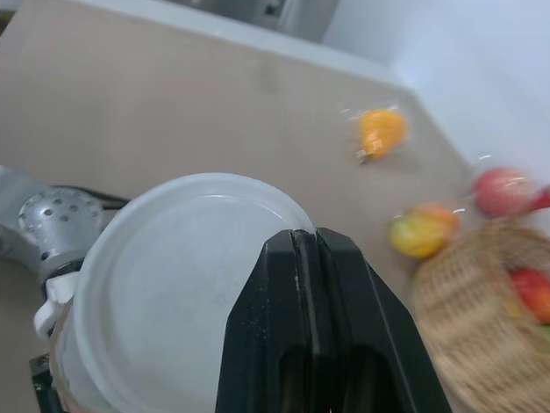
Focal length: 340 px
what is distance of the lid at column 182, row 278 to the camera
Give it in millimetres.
Around 103 mm
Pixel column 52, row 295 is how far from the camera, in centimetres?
Around 22.8 cm
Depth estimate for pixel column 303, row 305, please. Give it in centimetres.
Around 6.4 cm
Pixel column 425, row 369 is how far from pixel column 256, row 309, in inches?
Around 1.2 in
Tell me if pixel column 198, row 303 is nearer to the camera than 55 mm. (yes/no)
No
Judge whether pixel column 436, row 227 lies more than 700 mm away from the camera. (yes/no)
No
